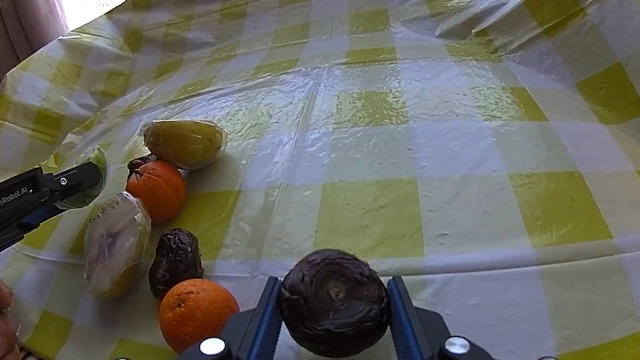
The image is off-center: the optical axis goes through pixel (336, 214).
(1) Give the position of the oranges in the camera frame (x right, y down, z forward), in meters.
Solution: (-0.056, 0.043, 0.116)
